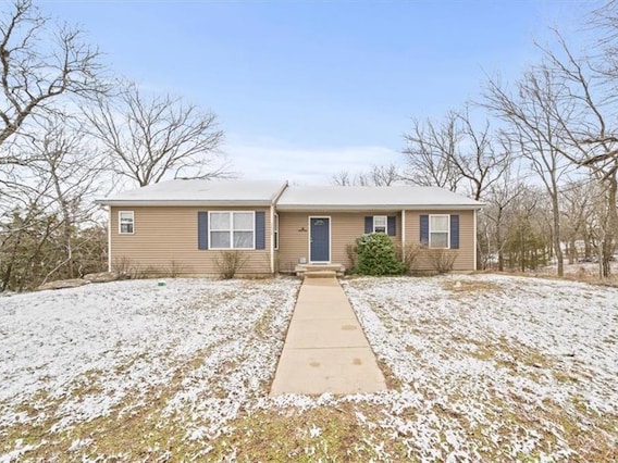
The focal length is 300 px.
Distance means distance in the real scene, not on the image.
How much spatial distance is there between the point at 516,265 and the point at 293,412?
1706 cm

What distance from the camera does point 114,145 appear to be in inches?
742

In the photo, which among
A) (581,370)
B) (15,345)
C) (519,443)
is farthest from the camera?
(15,345)

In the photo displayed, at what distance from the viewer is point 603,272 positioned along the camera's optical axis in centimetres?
1508

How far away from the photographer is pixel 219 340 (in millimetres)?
4081

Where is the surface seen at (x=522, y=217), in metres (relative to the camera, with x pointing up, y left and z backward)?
(0.76, -11.94, -16.98)

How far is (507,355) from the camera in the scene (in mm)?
3549

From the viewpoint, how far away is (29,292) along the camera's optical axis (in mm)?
7258

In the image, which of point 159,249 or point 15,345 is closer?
point 15,345

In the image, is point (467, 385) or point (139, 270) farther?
point (139, 270)

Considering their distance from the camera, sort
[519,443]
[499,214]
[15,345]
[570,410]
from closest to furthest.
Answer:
[519,443], [570,410], [15,345], [499,214]

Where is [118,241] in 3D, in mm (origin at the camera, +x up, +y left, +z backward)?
(-337, 6253, -9807)

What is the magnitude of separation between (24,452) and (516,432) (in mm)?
3467

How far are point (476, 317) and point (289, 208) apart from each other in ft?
22.6

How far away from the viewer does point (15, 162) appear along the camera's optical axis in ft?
24.0

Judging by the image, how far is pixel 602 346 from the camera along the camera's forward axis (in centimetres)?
387

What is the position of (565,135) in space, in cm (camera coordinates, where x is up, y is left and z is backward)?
(333, -884, -1051)

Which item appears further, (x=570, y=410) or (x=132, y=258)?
(x=132, y=258)

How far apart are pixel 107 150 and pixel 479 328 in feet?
67.0

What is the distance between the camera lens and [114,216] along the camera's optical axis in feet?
32.3

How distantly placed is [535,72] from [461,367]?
14.4 metres

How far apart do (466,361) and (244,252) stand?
766 centimetres

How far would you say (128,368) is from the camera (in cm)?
324
